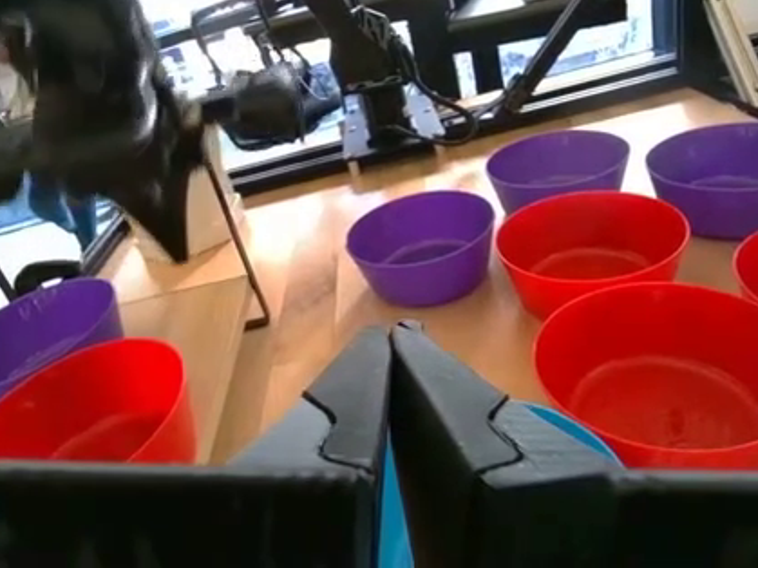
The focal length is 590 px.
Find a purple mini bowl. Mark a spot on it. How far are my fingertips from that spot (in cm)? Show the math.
Where the fingertips would meet: at (387, 350), depth ≈ 11.0 cm
Purple mini bowl: at (422, 239), depth ≈ 51.8 cm
Forward = object depth - fingertip depth = 51.8 - 11.0 = 40.8 cm
Right of the fingertips ≈ 6.9 cm
Down from the fingertips ≈ -2.6 cm
Distance = √(forward² + right² + down²) = √(40.8² + 6.9² + (-2.6)²) = 41.5 cm
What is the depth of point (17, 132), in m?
0.29
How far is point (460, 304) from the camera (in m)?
0.44
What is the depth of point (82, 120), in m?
0.27
